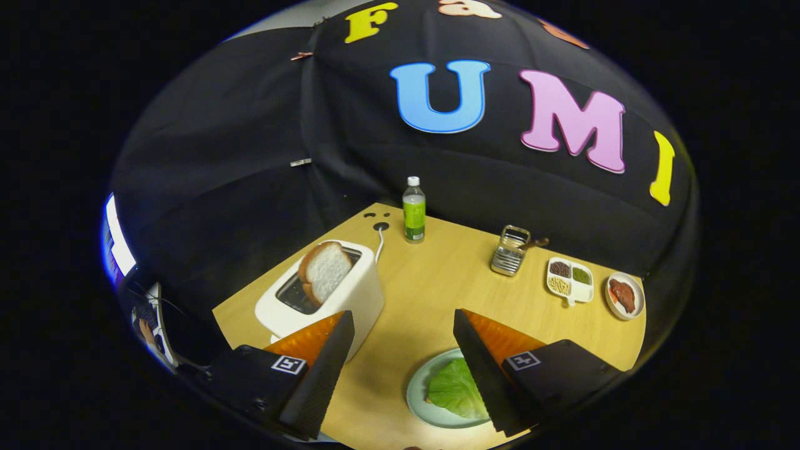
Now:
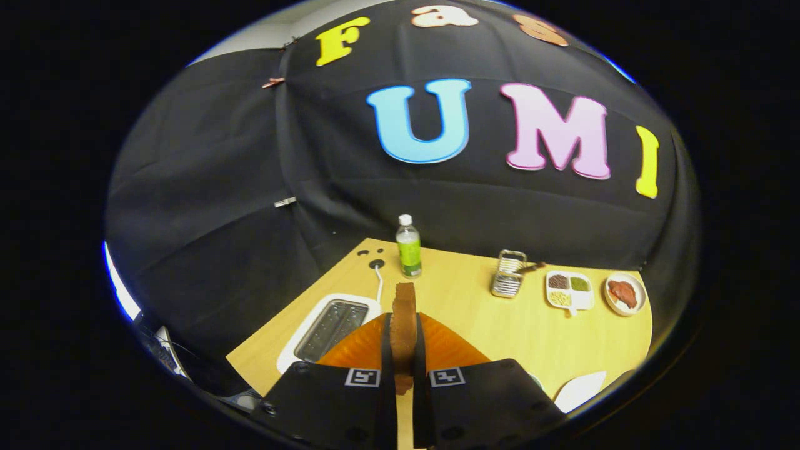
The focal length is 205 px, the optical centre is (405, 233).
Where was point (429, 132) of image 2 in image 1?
[446, 105]
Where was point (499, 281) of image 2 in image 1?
[500, 256]
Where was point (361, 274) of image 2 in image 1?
[364, 234]
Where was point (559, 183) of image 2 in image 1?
[572, 169]
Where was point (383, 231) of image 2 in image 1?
[391, 197]
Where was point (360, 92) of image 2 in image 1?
[384, 66]
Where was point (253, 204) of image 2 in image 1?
[269, 161]
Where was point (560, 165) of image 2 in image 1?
[574, 151]
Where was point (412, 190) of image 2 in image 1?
[424, 158]
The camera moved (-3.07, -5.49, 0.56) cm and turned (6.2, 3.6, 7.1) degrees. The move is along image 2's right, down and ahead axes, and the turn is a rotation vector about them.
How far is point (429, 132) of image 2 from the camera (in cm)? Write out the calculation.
Same point in image 1: (446, 105)
Lens distortion: too large to triangulate
Estimated depth ≈ 55.1 cm
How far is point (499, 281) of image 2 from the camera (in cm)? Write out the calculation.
Same point in image 1: (500, 256)
Lens distortion: too large to triangulate
Estimated depth ≈ 49.7 cm
